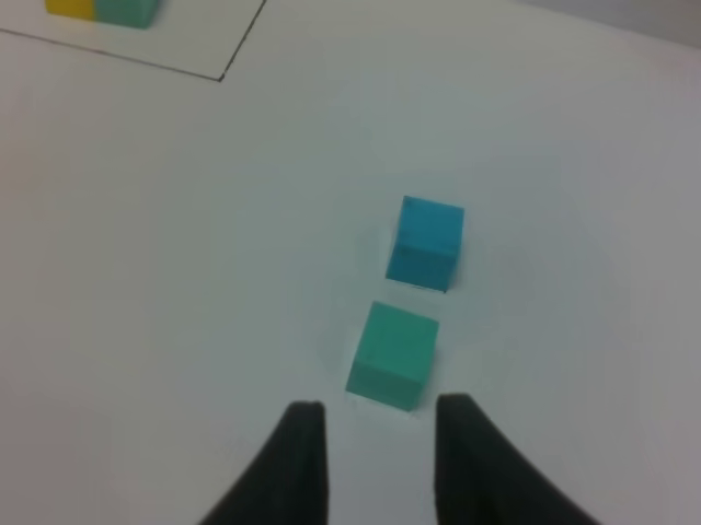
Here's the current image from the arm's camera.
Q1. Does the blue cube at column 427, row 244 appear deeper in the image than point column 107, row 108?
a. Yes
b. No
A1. b

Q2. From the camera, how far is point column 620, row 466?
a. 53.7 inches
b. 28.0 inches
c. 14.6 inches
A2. c

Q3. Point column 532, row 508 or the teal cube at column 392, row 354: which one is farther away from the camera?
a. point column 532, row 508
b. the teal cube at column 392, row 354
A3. b

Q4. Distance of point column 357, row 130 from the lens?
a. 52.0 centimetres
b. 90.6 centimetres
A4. a

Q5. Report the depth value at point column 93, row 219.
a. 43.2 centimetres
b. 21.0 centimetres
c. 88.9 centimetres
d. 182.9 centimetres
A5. a

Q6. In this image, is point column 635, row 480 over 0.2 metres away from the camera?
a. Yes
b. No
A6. a

